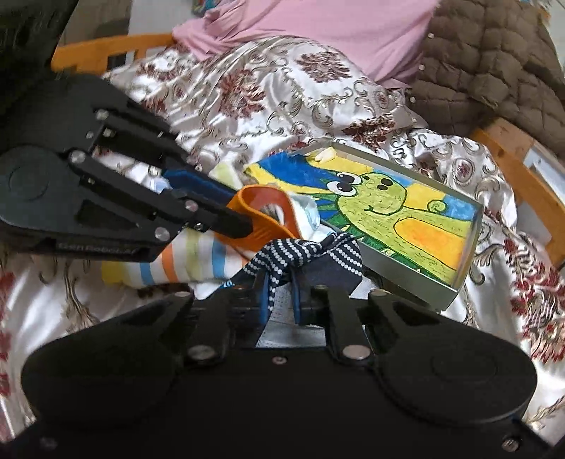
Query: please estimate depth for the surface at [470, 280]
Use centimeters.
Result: ~32.0 cm
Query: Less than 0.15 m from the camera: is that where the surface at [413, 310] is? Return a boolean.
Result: true
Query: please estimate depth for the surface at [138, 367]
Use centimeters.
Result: ~4.9 cm
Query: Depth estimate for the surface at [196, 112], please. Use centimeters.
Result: ~56.0 cm
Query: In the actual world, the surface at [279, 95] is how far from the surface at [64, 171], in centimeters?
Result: ~66.0 cm
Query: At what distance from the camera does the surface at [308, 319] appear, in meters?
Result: ~0.093 m
